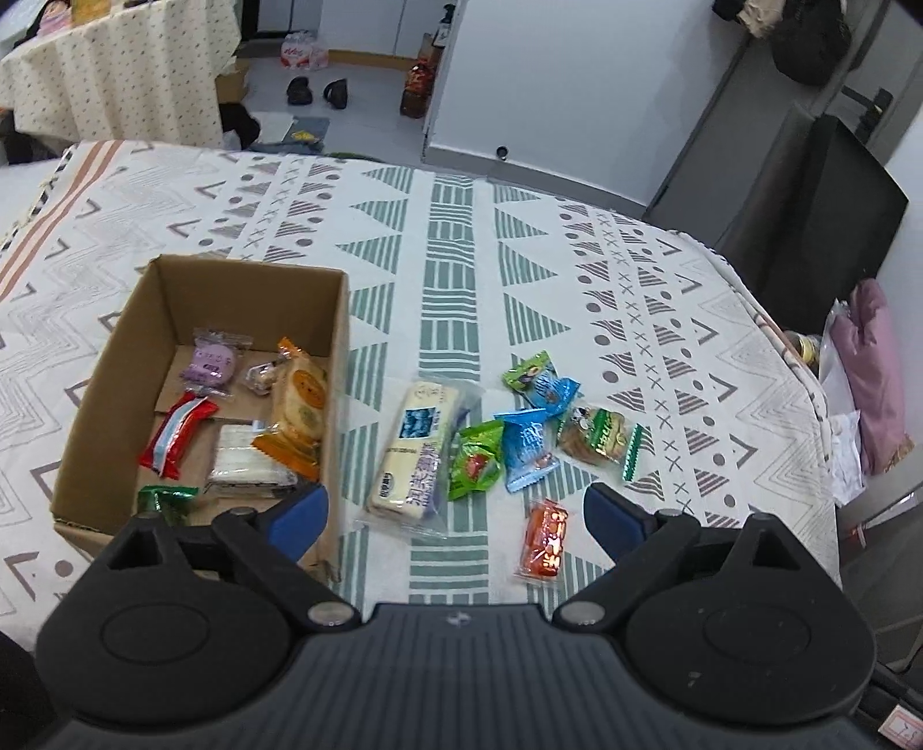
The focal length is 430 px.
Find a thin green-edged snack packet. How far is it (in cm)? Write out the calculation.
Pixel: (476, 467)
Endpoints: (474, 490), (477, 425)
Apparent span = sqrt((477 - 474)^2 + (490 - 425)^2) = 65 px
Physical span: about 4.8 cm
Depth = focal length * physical span / apparent span = 430 * 4.8 / 65 = 31.8 cm
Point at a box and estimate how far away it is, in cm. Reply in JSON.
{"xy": [267, 303], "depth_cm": 28.3}
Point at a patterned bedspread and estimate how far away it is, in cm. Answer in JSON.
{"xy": [469, 277], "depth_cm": 43.7}
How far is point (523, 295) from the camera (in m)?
0.439
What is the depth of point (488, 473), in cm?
29.4
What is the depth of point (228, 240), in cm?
40.5
